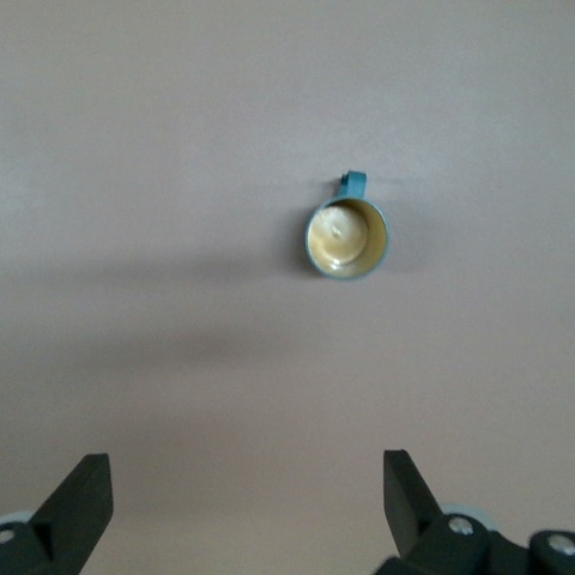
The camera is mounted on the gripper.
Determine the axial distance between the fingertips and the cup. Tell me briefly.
Around 15.3 in to go.
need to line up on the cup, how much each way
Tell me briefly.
3.6 in right and 3.3 in up, roughly.
